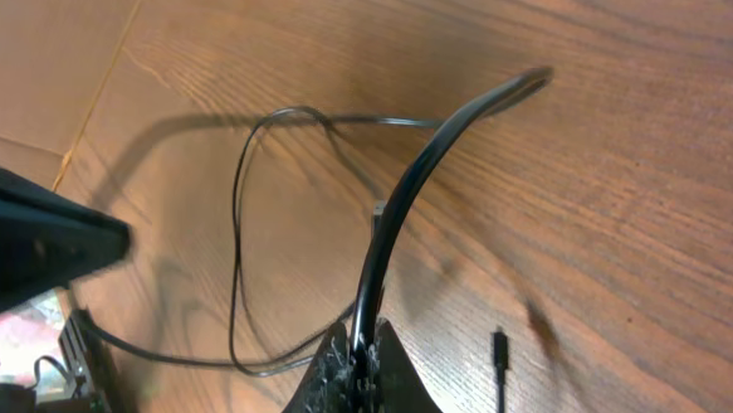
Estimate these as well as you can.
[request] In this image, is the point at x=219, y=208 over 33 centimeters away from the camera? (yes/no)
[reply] yes
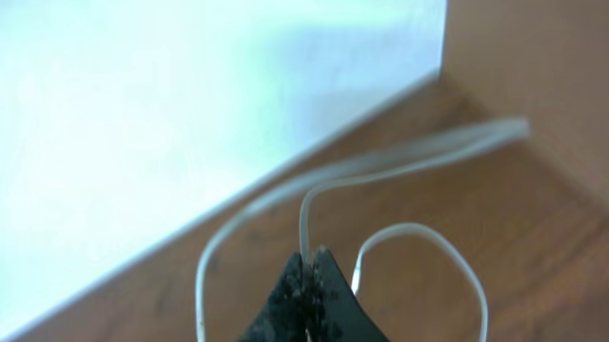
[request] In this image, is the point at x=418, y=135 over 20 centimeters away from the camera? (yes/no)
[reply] yes
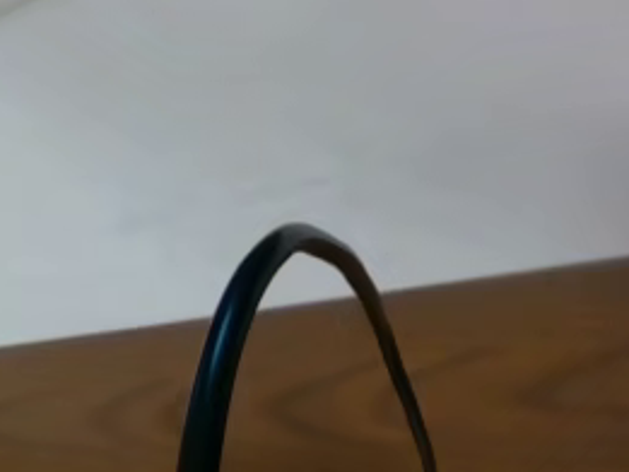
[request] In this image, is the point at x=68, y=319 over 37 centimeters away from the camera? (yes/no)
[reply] yes
